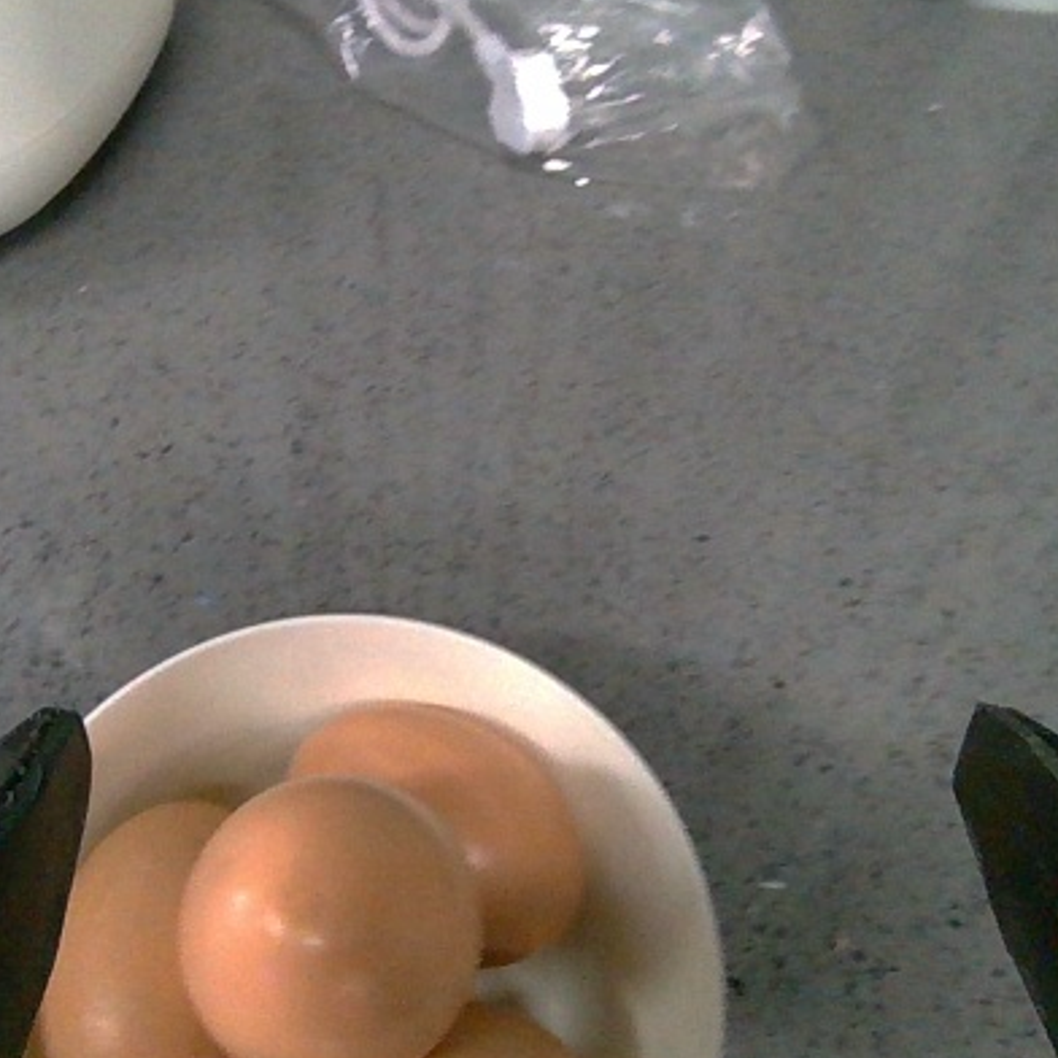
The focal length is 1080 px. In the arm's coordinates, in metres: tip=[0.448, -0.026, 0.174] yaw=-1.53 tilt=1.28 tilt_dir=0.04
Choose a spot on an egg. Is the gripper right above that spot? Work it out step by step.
Egg: pixel (330, 902)
Going straight down, the gripper lands at: (470, 964)
Gap right in the picture ≈ -0.018 m
Gap up in the picture ≈ 0.003 m
Picture right, in the arm's axes = (cos(yaw), sin(yaw)) = (cos(-1.53), sin(-1.53)) = (0.041, -0.999)
Picture up, in the arm's axes = (-sin(yaw), cos(yaw)) = (0.999, 0.041)
Move = gap right × picture right + gap up × picture up = -0.018 × (0.041, -0.999) + 0.003 × (0.999, 0.041) = (0.002, 0.018) m
Target = tip + move = (0.448, -0.026) + (0.002, 0.018) = (0.450, -0.008) m
Distance to move = √(0.002² + 0.018²) = 0.018 m
Lined up (within 0.02 m)? 0.018 < 0.02, so yes
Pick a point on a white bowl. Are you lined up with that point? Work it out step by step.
White bowl: pixel (214, 721)
Going straight down, the gripper lands at: (470, 964)
Gap right in the picture ≈ -0.045 m
Gap up in the picture ≈ 0.054 m
Picture right, in the arm's axes = (cos(yaw), sin(yaw)) = (cos(-1.53), sin(-1.53)) = (0.041, -0.999)
Picture up, in the arm's axes = (-sin(yaw), cos(yaw)) = (0.999, 0.041)
Move = gap right × picture right + gap up × picture up = -0.045 × (0.041, -0.999) + 0.054 × (0.999, 0.041) = (0.052, 0.047) m
Target = tip + move = (0.448, -0.026) + (0.052, 0.047) = (0.500, 0.021) m
Distance to move = √(0.052² + 0.047²) = 0.070 m
Lined up (within 0.02 m)? 0.070 ≥ 0.02, so no
